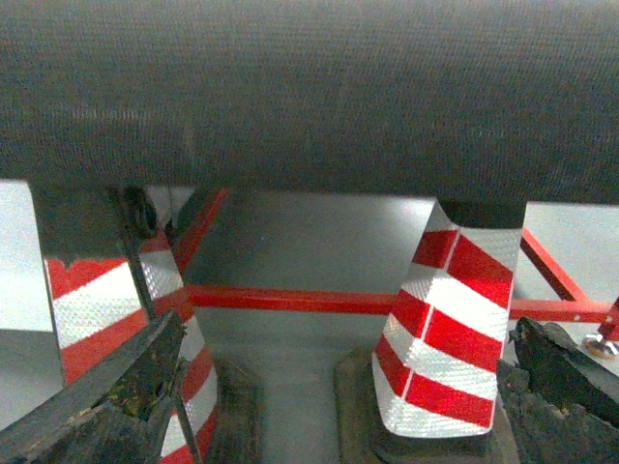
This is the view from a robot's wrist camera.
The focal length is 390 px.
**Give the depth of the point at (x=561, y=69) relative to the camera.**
about 12.5 centimetres

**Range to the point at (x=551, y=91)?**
about 12.8 centimetres

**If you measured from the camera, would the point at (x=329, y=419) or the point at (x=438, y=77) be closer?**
the point at (x=438, y=77)

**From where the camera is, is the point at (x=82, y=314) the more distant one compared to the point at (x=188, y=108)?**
yes

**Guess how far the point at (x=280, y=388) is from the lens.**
about 89.2 centimetres

